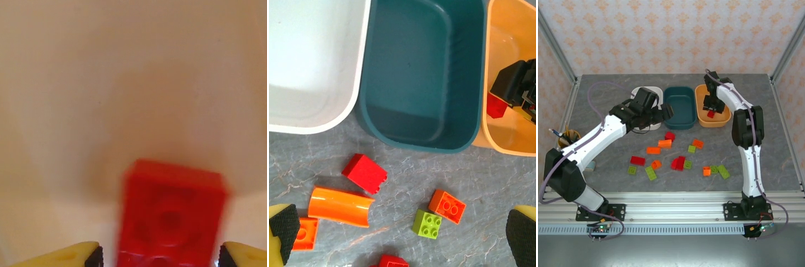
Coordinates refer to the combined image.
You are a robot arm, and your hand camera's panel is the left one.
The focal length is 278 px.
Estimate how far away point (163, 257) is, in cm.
8.7
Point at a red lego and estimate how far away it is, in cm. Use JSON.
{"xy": [168, 243], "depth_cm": 8.5}
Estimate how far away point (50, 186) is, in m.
0.11
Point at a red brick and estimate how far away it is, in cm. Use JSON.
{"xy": [172, 219], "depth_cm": 8.4}
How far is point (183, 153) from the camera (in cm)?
10.5
